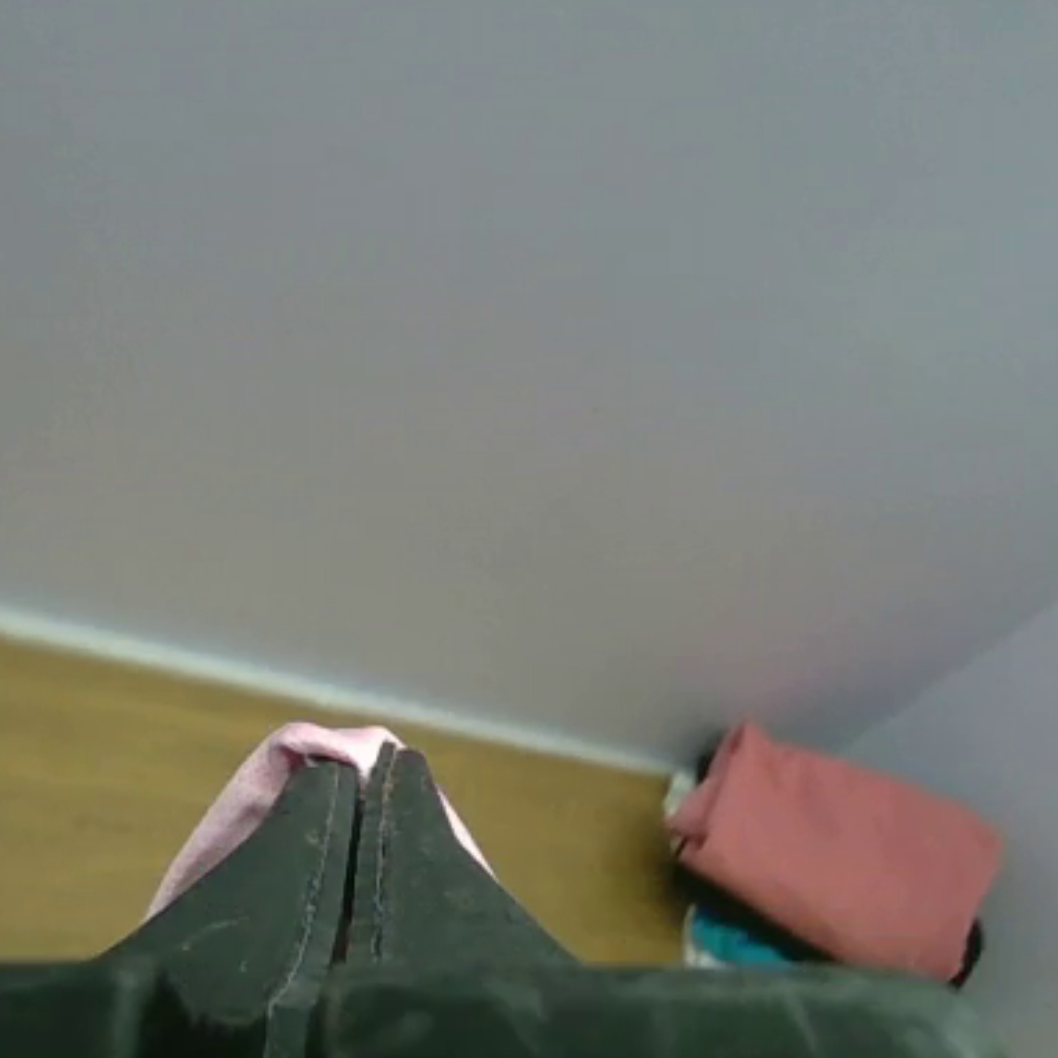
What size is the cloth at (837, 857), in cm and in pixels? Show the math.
True size ≈ 24.2 cm
Edge pixels: (687, 797), (975, 912)
Size in pixels = √((975 − 687)² + (912 − 797)²) = 310 px
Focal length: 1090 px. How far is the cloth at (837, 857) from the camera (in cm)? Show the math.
Depth = focal length × true size / size in pixels = 1090 × 24.2 / 310 = 85.1 cm
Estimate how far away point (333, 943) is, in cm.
8.2
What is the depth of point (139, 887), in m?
0.695
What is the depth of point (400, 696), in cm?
92.2
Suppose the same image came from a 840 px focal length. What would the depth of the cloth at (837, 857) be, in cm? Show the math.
Depth = focal length × true size / size in pixels = 840 × 24.2 / 310 = 65.6 cm
